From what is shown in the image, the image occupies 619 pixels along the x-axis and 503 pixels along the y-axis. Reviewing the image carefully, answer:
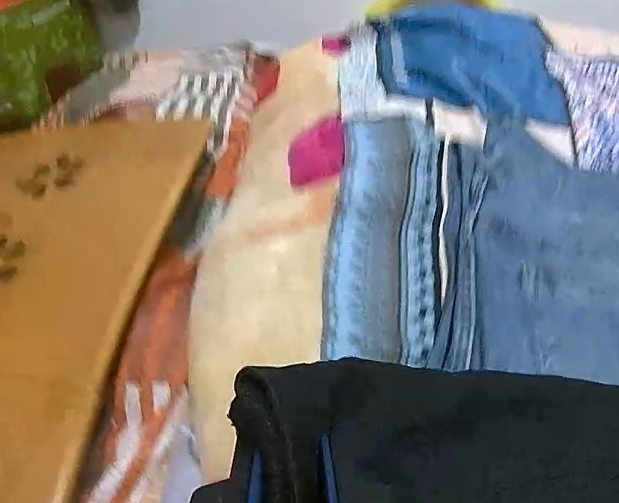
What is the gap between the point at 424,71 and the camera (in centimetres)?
46.5

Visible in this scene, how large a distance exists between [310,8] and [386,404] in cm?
130.4

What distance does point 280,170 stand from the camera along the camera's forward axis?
1.389 ft

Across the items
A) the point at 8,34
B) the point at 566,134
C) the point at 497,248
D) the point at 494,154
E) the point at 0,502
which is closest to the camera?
the point at 0,502

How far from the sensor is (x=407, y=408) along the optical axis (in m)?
0.14

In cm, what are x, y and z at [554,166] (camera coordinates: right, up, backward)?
(21.2, 8.1, -36.9)

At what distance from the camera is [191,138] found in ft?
1.62

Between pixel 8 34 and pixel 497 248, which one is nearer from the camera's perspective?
pixel 497 248

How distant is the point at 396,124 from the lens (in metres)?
0.41

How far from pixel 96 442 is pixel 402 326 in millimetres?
227

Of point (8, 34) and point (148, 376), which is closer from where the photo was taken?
point (148, 376)

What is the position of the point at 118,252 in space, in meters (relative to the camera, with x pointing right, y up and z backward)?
(-0.157, 0.003, -0.367)

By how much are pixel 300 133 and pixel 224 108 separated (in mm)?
236

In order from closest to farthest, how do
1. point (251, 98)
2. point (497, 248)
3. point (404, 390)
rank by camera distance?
point (404, 390) → point (497, 248) → point (251, 98)

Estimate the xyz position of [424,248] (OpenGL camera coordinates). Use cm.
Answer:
(8.3, 0.3, -33.7)

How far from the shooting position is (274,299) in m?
0.29

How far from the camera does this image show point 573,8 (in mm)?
1065

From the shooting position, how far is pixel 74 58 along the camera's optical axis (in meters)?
1.13

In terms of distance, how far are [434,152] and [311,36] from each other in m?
1.05

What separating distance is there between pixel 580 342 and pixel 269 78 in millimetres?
521

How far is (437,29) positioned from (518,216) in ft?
0.96

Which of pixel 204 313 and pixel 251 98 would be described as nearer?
pixel 204 313

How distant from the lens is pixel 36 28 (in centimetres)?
95.7
